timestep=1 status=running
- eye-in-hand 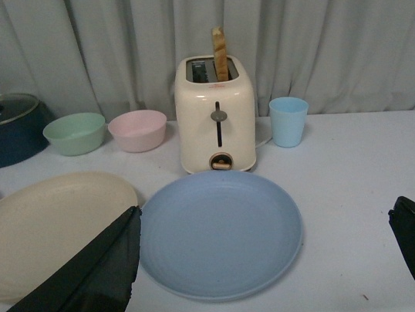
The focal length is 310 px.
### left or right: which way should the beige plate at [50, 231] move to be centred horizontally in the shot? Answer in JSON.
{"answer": "right"}

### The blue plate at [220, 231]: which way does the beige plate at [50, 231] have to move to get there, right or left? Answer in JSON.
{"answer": "right"}

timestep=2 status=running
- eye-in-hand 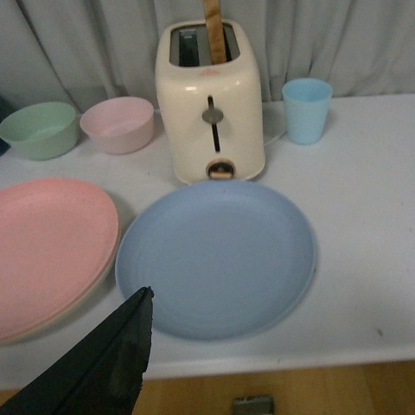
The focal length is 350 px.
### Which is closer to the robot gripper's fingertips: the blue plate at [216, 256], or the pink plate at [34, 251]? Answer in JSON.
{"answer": "blue plate"}

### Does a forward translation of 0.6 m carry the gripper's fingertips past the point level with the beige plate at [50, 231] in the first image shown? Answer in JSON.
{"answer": true}

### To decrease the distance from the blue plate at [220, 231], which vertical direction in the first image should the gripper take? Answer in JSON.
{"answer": "down"}

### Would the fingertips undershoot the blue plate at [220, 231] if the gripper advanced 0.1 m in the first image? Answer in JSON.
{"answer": true}

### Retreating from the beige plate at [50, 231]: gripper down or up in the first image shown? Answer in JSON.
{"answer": "up"}

